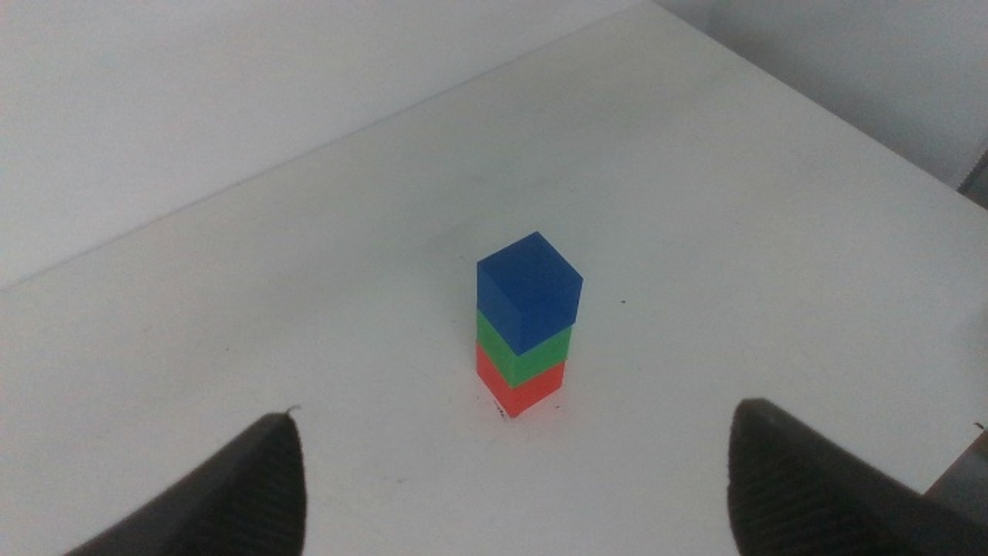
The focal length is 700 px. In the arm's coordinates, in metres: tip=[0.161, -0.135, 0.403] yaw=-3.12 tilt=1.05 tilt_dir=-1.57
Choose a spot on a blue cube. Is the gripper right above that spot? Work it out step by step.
Blue cube: at (530, 284)
Going straight down, the gripper lands: below the picture
Error right in the picture ≈ 0.023 m
Error up in the picture ≈ 0.222 m
Picture right, in the arm's axes = (cos(yaw), sin(yaw)) = (cos(-3.12), sin(-3.12)) = (-1.000, -0.022)
Picture up, in the arm's axes = (-sin(yaw), cos(yaw)) = (0.022, -1.000)
Move = error right * picture right + error up * picture up = 0.023 * (-1.000, -0.022) + 0.222 * (0.022, -1.000) = (-0.018, -0.223) m
Target = tip + move = (0.161, -0.135) + (-0.018, -0.223) = (0.143, -0.358) m
Distance to move = sqrt((-0.018)^2 + (-0.223)^2) = 0.224 m
Lined up (within 0.02 m)? 0.224 >= 0.02, so no
